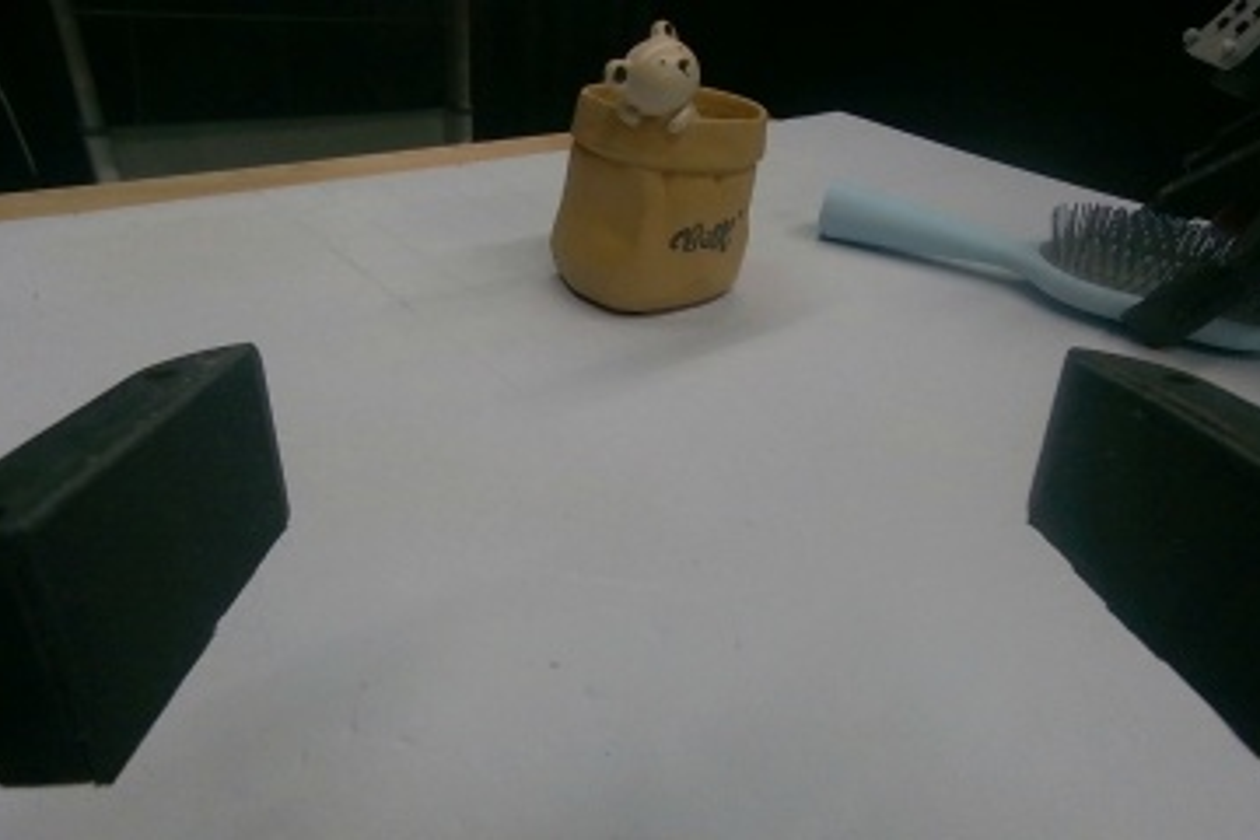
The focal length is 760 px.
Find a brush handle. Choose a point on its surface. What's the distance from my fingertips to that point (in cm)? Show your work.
Where the fingertips would meet: pixel (654, 388), depth ≈ 10.8 cm
Brush handle: pixel (873, 218), depth ≈ 39.4 cm
Ahead = object depth - fingertip depth = 39.4 - 10.8 = 28.6 cm
Right of the fingertips ≈ 12.6 cm
Down from the fingertips ≈ -10.1 cm
Distance = √(ahead² + right² + down²) = √(28.6² + 12.6² + (-10.1)²) = 32.8 cm
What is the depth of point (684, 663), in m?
0.170
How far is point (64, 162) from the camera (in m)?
1.354
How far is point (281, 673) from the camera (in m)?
0.157
